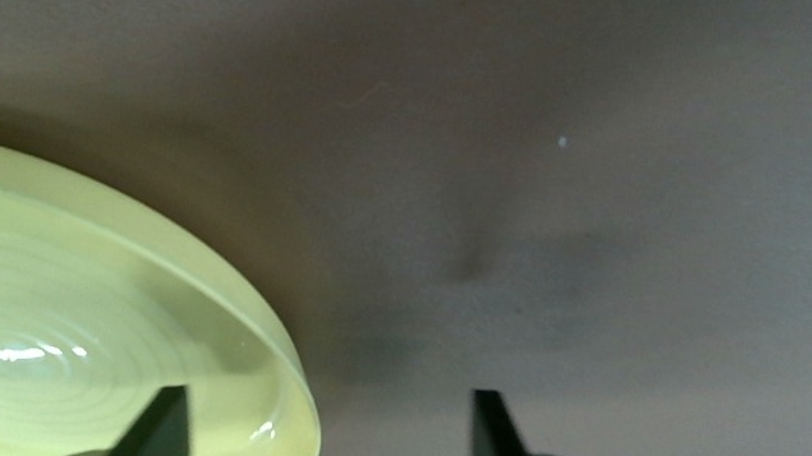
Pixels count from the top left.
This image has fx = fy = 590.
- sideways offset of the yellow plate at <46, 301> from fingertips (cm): left by 7
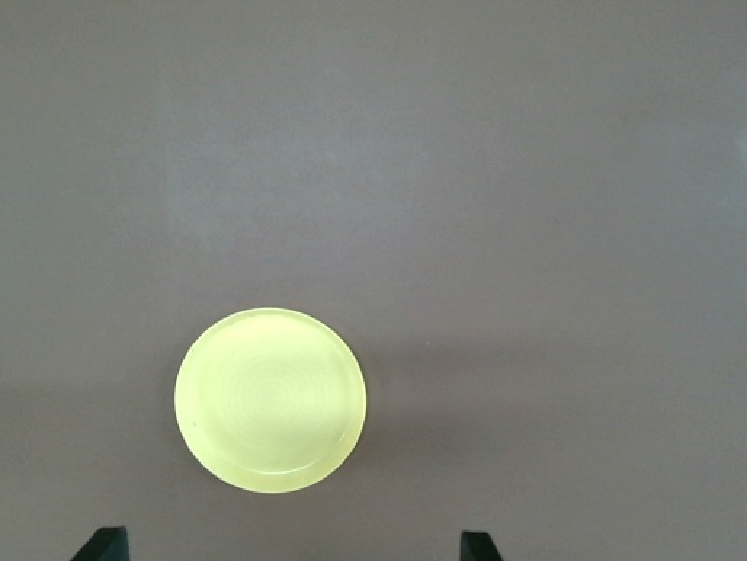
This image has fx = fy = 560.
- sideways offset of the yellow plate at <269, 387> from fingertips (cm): left by 5
